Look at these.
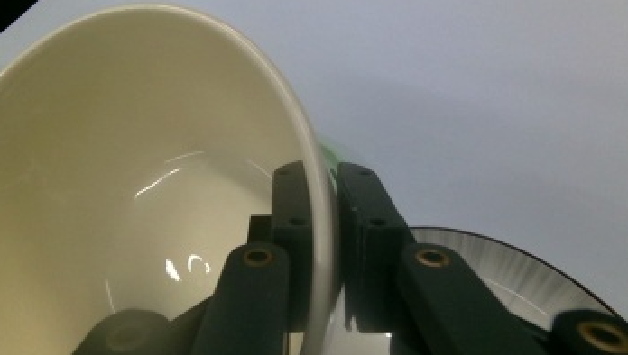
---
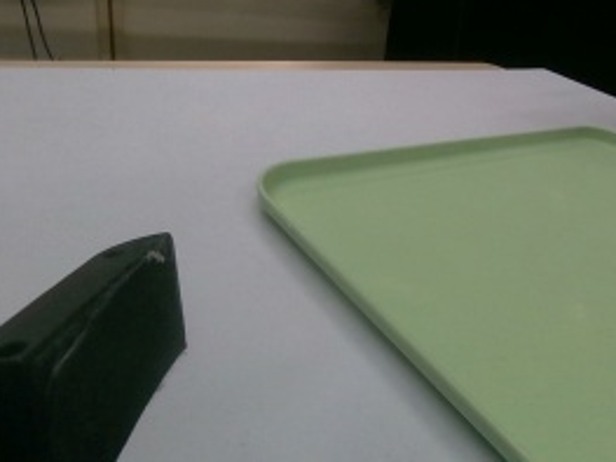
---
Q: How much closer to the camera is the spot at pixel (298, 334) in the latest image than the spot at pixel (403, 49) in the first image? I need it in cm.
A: 10.2
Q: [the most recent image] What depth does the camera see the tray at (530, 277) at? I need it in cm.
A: 24.6
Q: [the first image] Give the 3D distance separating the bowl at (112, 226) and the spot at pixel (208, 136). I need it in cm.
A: 6.0
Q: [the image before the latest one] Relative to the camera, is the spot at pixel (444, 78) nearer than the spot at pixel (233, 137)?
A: No.
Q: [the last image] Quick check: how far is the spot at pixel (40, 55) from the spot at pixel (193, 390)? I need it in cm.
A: 151.8
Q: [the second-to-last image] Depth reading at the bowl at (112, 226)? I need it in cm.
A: 15.8
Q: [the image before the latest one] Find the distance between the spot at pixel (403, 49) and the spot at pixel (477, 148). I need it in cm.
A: 10.2
